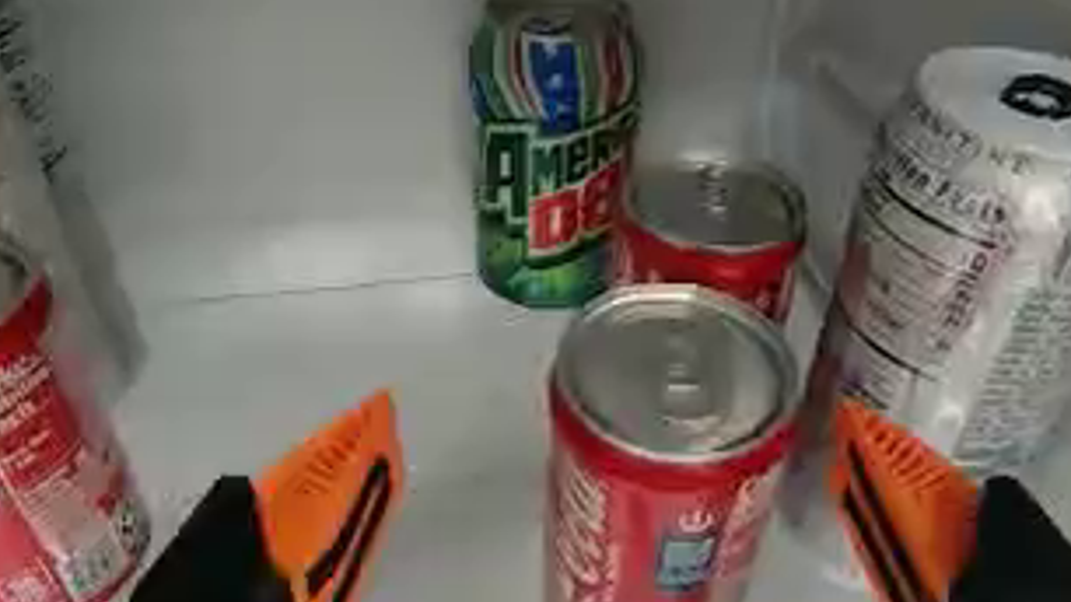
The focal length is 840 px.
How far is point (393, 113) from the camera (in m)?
0.34
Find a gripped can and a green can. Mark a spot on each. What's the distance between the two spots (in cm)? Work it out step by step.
Gripped can: pixel (673, 390), depth ≈ 18.1 cm
Green can: pixel (558, 47), depth ≈ 28.8 cm
Gap across the image ≈ 11.0 cm
Depth gap = 28.8 − 18.1 = 10.7 cm
Straight-line distance = √(gap across the image² + depth gap²) = √(11.0² + 10.7²) = 15.3 cm
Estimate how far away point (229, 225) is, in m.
0.35
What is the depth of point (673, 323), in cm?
19.6
